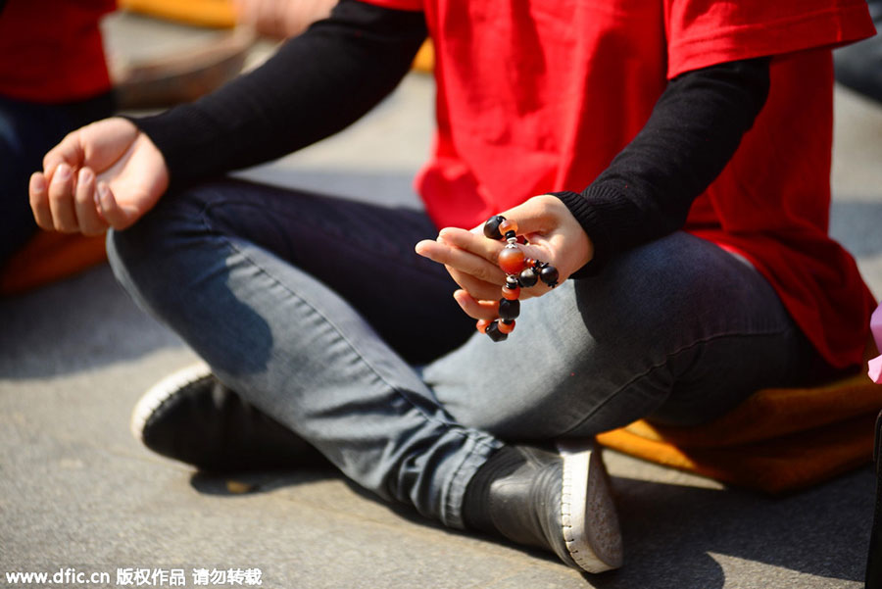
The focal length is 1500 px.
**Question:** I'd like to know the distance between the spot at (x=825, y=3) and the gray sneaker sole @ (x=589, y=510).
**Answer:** ~0.46 m

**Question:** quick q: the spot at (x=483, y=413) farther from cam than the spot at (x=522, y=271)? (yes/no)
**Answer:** Yes

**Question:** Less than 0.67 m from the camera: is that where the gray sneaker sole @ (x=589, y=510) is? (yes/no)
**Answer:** No

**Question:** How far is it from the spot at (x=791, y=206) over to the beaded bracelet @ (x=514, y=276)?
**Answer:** ~0.34 m

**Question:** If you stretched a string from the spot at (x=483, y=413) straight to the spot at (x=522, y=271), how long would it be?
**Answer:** ~0.26 m

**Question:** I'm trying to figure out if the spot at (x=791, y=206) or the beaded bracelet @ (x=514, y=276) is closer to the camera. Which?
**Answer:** The beaded bracelet @ (x=514, y=276)

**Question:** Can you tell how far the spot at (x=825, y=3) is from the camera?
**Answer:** ~1.24 m

